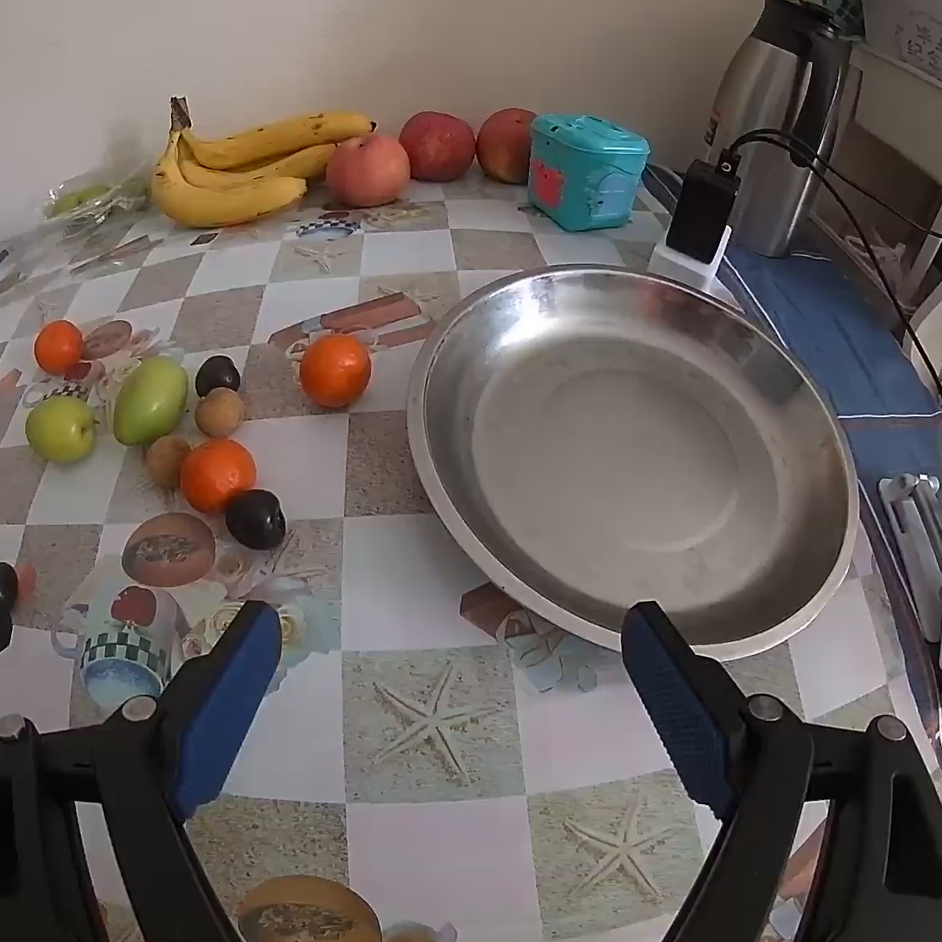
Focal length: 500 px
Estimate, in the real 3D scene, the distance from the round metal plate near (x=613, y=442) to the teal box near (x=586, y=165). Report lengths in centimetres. 22.1
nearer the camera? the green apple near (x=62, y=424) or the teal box green apple
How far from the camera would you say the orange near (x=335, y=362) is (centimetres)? 22.7
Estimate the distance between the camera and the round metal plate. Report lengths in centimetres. 24.0
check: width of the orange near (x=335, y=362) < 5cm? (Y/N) Y.
